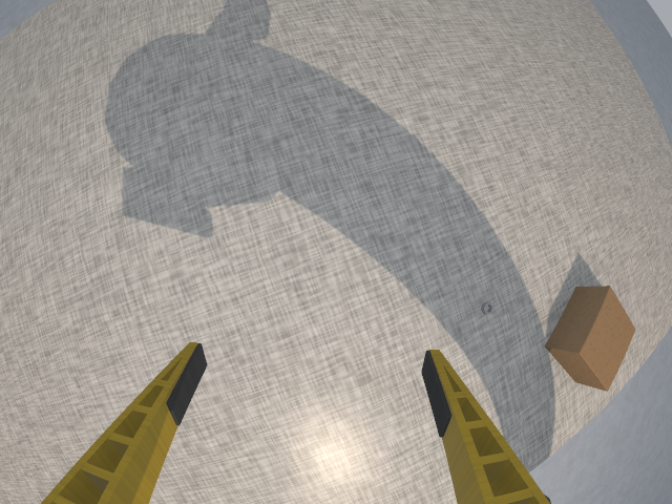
camera depth of the nut near (489, 308): 10.0 inches
true distance the box near (591, 336) to the surface at (332, 503): 10.6 inches
lens-to-box near (591, 336) distance: 8.5 inches
3D dist the nut near (489, 308) to the surface at (475, 130): 6.4 inches
distance from camera to the surface at (582, 48): 12.8 inches
the surface at (116, 272) depth (from camera): 8.6 inches
the surface at (565, 151) distance to camera: 11.4 inches
